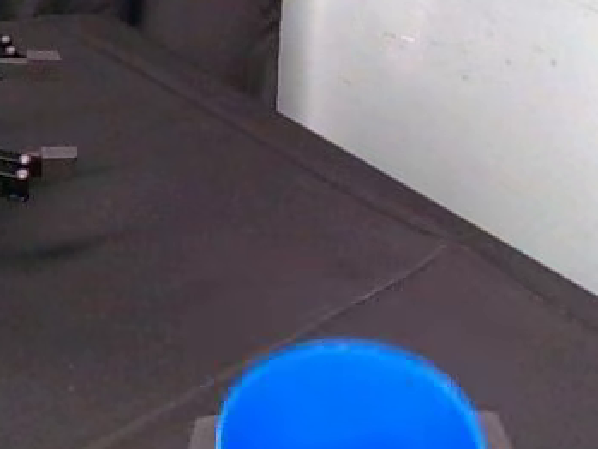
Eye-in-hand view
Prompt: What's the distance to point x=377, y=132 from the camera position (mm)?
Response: ~918 mm

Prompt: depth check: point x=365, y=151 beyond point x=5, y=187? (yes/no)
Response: yes

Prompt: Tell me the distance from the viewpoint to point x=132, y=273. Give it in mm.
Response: ~417 mm

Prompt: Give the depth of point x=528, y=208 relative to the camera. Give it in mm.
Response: ~767 mm

